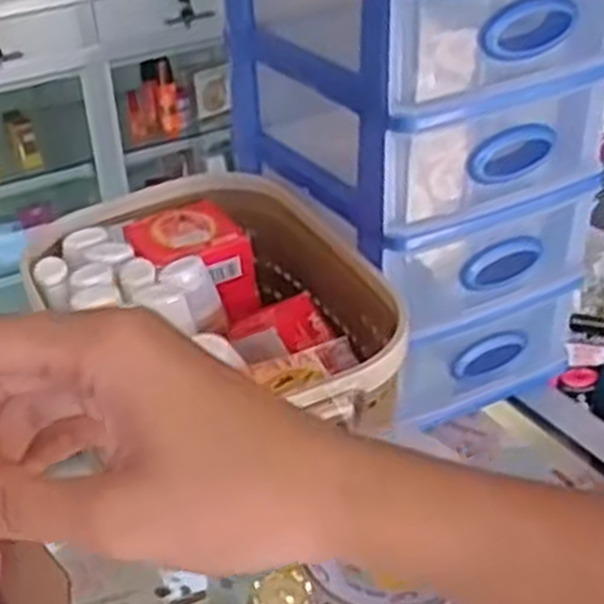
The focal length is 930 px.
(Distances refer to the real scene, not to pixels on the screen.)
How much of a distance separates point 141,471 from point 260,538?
35 millimetres

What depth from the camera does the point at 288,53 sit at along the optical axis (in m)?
0.51

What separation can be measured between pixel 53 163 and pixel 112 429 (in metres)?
1.79

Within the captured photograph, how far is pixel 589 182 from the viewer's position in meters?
0.51

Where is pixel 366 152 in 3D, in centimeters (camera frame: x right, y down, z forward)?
(2.9, -6.7, 45.2)

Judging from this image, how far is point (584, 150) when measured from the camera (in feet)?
1.66

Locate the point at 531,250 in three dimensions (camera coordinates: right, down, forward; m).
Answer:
(0.115, -0.024, 0.497)

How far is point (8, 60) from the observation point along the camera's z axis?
163.9 cm

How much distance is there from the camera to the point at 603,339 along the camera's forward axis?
2.250 feet

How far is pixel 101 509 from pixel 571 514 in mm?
127

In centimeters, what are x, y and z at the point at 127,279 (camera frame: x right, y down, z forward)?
(-9.3, -1.1, 49.1)

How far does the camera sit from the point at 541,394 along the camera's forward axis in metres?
0.55

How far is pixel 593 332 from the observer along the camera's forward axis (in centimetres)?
68.9

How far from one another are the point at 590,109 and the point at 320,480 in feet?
1.05

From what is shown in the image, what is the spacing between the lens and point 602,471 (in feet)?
1.63

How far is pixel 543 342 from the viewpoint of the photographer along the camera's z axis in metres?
0.56

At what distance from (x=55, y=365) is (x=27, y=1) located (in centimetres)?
158.5
